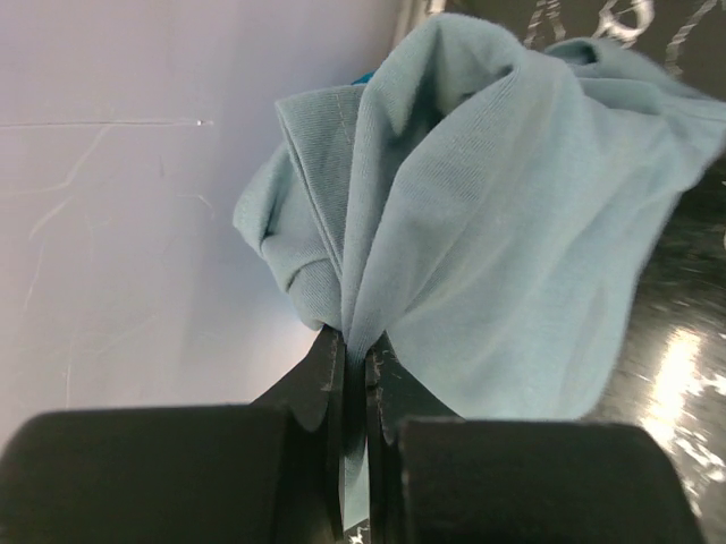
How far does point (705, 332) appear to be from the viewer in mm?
272

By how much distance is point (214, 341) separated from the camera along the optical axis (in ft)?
0.870

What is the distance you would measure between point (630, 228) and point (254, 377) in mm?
261

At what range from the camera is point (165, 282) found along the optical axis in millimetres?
218

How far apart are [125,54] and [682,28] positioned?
302 millimetres

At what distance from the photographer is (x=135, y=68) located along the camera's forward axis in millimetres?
174

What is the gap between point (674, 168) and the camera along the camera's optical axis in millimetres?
242

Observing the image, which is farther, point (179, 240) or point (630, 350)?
point (630, 350)

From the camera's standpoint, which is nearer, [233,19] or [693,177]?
[233,19]

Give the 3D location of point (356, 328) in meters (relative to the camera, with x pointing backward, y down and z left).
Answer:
(-0.121, 0.014, 0.002)

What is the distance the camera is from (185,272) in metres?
0.228

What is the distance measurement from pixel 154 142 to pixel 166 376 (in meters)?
0.124

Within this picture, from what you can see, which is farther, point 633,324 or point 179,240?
point 633,324

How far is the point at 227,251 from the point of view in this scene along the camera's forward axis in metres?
0.252

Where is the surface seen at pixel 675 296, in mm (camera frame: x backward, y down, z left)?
(-276, 13, -196)

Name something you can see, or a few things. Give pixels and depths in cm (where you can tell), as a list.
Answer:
- grey-blue shirt (489, 248)
- wall (136, 170): 18.8 cm

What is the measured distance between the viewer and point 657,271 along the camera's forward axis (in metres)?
0.279

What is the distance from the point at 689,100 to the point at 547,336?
162mm
